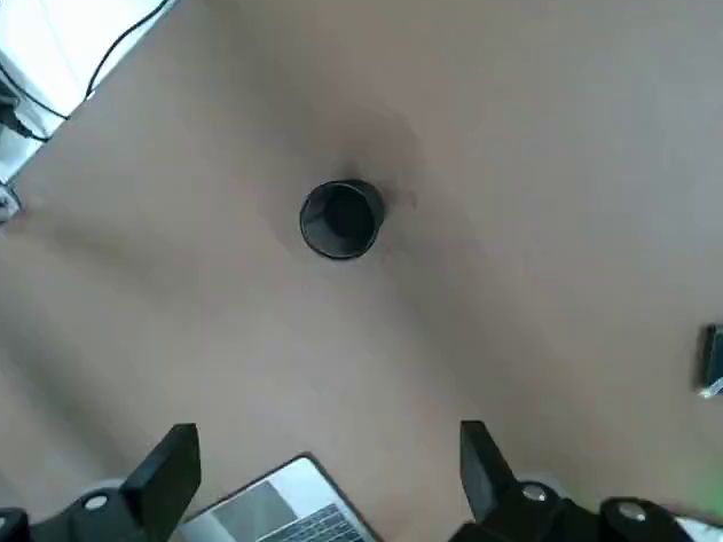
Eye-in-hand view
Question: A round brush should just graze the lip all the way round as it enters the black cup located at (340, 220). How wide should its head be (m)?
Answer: ~0.08m.

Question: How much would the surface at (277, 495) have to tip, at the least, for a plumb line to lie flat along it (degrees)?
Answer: ~89 degrees.

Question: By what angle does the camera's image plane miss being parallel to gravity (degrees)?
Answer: ~72 degrees.

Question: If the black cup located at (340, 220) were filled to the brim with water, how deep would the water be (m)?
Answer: ~0.08m.

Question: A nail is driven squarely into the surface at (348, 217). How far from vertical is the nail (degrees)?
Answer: ~2 degrees.

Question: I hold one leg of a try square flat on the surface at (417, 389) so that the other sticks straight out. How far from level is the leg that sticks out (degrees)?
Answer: ~90 degrees.

